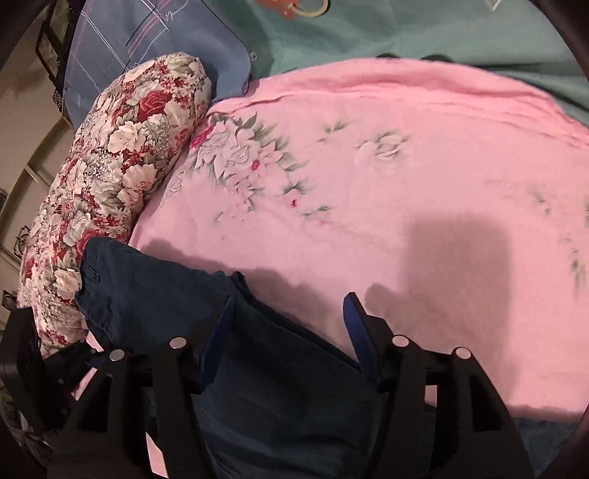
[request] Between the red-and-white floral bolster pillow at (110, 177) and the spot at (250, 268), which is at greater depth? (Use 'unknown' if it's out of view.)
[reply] The red-and-white floral bolster pillow at (110, 177).
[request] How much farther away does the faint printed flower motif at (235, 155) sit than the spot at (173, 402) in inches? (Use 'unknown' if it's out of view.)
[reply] ~9.4 in.
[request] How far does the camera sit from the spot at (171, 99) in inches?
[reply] ~12.2 in.
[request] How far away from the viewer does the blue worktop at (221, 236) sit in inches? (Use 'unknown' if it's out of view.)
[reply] unknown
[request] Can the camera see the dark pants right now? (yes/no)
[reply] Yes.
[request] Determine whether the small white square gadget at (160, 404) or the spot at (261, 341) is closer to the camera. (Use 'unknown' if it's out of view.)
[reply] unknown
